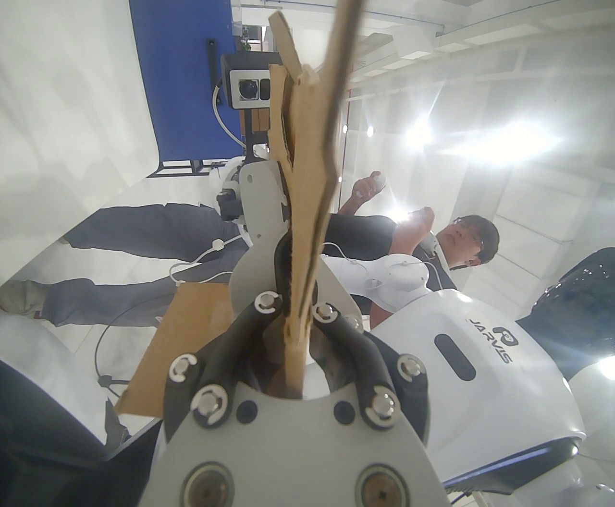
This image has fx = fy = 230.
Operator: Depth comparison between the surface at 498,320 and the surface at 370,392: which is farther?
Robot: surface at 498,320
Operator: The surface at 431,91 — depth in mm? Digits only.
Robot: 4754
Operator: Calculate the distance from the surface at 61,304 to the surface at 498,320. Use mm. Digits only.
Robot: 1243
